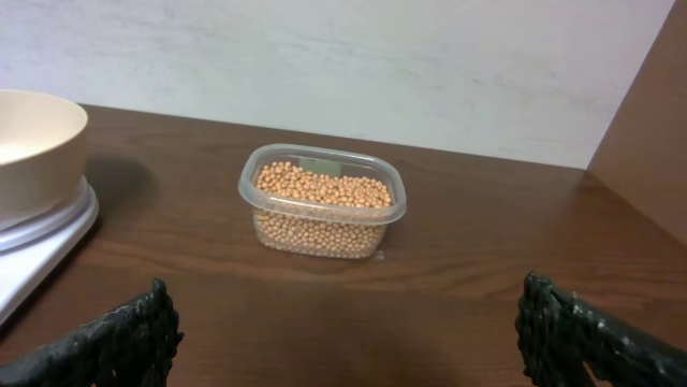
- How far in front of the tool tip does the white scale at [37, 241] sit along the approach axis, ignoring sideways offset?
(A) 16.3 cm
(B) 10.7 cm
- A
- The white scale at [37, 241], relative to the gripper: left side or right side?
(A) right
(B) left
- B
